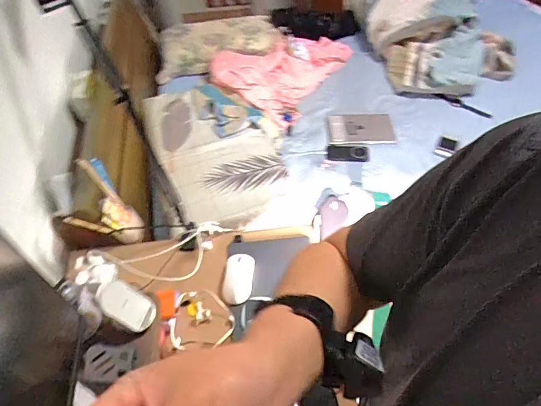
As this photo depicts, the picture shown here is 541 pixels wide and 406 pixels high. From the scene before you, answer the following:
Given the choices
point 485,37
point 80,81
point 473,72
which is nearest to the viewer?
point 80,81

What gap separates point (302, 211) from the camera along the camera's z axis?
1.174 m

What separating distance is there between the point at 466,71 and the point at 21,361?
5.691ft

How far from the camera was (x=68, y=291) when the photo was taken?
641 mm

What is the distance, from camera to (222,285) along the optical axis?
876 millimetres

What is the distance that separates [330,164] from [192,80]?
32.07 inches

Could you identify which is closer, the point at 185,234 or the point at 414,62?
the point at 185,234

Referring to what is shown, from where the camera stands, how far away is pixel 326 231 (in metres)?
1.160

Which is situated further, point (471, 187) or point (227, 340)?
point (227, 340)

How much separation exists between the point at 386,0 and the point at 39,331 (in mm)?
1826

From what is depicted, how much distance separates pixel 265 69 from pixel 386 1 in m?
0.675

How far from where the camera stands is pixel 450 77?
5.012 feet

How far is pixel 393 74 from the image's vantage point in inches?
62.44

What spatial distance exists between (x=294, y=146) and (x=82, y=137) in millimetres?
699

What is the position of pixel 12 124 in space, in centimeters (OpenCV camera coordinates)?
(-56.2, -17.1, 83.4)

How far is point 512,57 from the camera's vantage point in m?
1.652

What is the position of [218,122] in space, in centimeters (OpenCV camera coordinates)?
(-18.1, -27.8, 133.0)

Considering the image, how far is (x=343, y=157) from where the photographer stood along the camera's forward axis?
1357 millimetres

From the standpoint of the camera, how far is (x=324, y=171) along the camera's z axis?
1.279 m

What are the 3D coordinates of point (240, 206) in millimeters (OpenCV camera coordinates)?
(-85, 9, 1090)

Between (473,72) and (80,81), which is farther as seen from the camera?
(473,72)

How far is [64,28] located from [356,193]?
0.909 meters

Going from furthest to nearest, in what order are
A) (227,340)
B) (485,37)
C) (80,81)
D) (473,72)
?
(485,37), (473,72), (80,81), (227,340)
